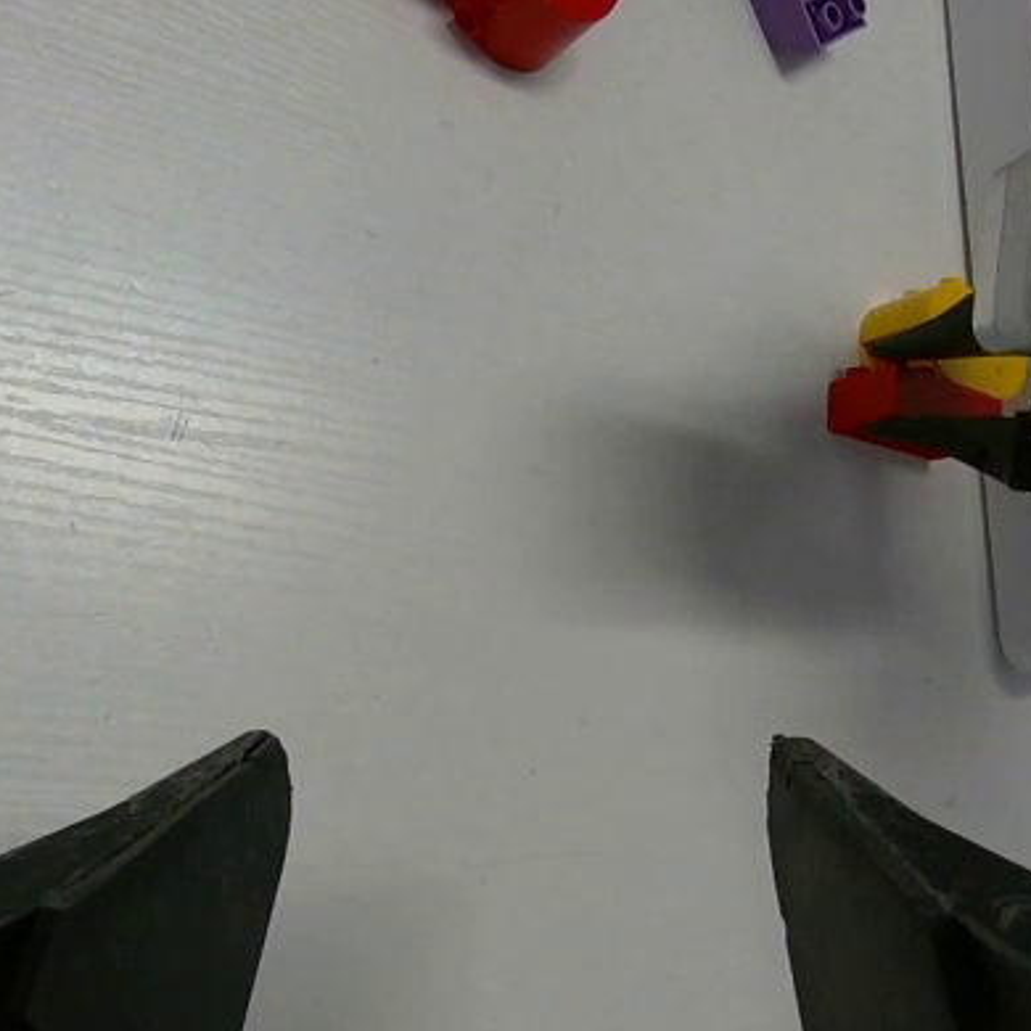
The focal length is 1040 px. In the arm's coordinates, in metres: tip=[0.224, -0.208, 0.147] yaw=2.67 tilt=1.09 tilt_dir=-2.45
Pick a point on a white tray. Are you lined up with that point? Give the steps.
White tray: pixel (1019, 51)
Spot straight below the gripper: (211, 736)
Offset right in the image ~ 0.296 m
Offset up in the image ~ 0.270 m
Image right, in the arm's axes = (cos(yaw), sin(yaw)) = (cos(2.67), sin(2.67)) = (-0.891, 0.454)
Image up, in the arm's axes = (-sin(yaw), cos(yaw)) = (-0.454, -0.891)
Move = offset right * image right + offset up * image up = 0.296 * (-0.891, 0.454) + 0.270 * (-0.454, -0.891) = (-0.386, -0.106) m
Goal = tip + move = (0.224, -0.208) + (-0.386, -0.106) = (-0.162, -0.314) m
Length of the move = sqrt((-0.386)**2 + (-0.106)**2) = 0.400 m
Lined up (within 0.02 m)? 0.400 >= 0.02, so no
